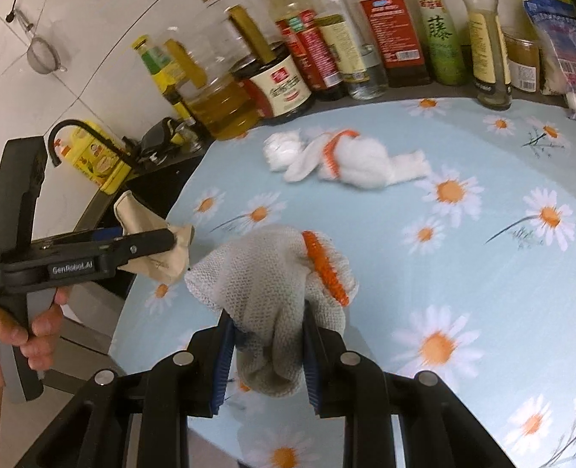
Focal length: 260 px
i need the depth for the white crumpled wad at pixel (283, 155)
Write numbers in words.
Two hundred ninety millimetres
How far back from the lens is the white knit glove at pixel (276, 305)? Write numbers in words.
Ninety-nine millimetres
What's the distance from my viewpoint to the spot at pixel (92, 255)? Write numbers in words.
One hundred twenty-three millimetres
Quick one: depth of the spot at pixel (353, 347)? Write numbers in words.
One hundred seventy-one millimetres
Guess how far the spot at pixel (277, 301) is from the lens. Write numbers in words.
Ninety-nine millimetres
